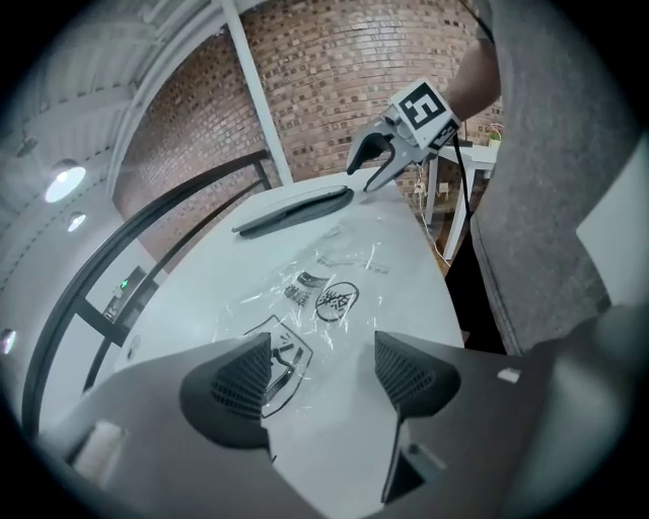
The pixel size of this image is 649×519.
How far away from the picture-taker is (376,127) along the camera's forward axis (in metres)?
0.198

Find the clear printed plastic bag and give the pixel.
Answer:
(322,289)

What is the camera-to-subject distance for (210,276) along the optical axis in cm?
25.8

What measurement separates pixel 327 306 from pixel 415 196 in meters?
1.526

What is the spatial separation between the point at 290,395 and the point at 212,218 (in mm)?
986

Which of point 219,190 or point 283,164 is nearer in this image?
point 283,164

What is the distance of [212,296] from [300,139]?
138.3 centimetres

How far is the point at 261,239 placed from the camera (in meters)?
0.301

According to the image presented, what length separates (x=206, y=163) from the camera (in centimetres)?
130.7

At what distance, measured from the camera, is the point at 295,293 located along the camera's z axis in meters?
0.176

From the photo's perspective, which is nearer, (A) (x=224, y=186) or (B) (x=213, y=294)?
(B) (x=213, y=294)

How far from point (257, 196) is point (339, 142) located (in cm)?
90.3

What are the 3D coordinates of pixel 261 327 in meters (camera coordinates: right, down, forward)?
(-0.069, 0.077, 0.154)

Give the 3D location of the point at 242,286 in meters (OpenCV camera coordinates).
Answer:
(-0.120, 0.041, 0.211)

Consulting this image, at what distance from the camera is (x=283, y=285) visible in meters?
0.191

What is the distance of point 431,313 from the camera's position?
11.7 cm

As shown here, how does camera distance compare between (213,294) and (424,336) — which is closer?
(424,336)

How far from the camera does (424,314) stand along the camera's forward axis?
11.9cm
